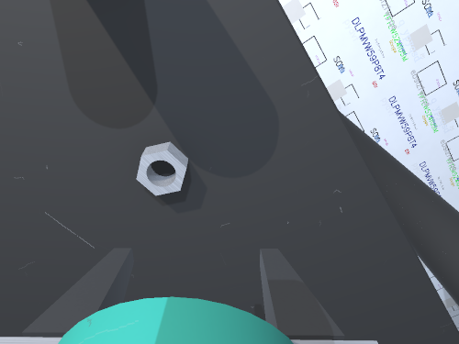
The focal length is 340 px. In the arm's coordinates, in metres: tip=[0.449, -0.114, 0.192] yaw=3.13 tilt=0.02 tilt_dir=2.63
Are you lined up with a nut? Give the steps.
Nut: pixel (156, 179)
Where the gripper would land: (208, 115)
Gap right in the picture ≈ -0.047 m
Gap up in the picture ≈ -0.055 m
Picture right, in the arm's axes = (cos(yaw), sin(yaw)) = (cos(3.13), sin(3.13)) = (-1.000, 0.012)
Picture up, in the arm's axes = (-sin(yaw), cos(yaw)) = (-0.012, -1.000)
Move = gap right × picture right + gap up × picture up = -0.047 × (-1.000, 0.012) + (-0.055) × (-0.012, -1.000) = (0.048, 0.054) m
New position = tip + move = (0.449, -0.114) + (0.048, 0.054) = (0.497, -0.060) m
Length of the move = √(0.048² + 0.054²) = 0.072 m
Lined up (within 0.02 m)? 0.072 ≥ 0.02, so no
